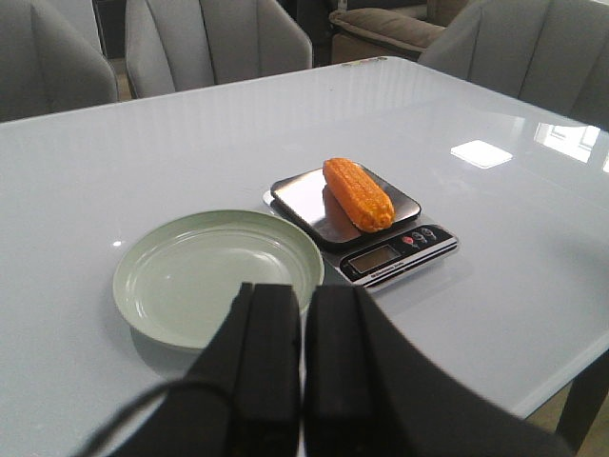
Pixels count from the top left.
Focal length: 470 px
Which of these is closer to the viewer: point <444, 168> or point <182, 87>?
point <444, 168>

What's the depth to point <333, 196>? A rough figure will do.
roughly 549 mm

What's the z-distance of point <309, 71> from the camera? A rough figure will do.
roughly 1063 mm

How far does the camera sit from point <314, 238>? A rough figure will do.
roughly 495 mm

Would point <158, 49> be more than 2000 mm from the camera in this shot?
no

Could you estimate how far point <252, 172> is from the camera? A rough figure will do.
roughly 671 mm

